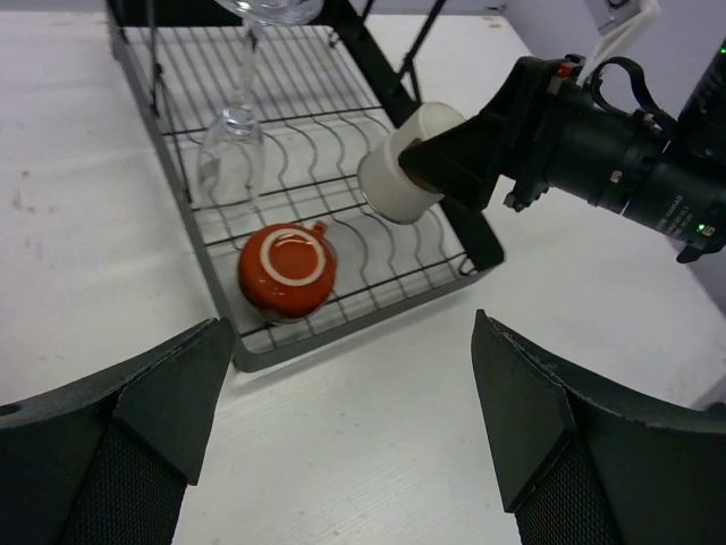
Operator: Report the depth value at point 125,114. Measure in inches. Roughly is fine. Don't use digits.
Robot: eighteen inches
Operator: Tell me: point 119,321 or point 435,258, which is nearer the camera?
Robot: point 119,321
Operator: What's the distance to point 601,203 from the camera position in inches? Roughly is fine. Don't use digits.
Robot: eleven inches
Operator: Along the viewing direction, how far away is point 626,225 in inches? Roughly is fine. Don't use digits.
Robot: twenty-seven inches
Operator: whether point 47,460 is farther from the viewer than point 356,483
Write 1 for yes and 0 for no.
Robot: 0
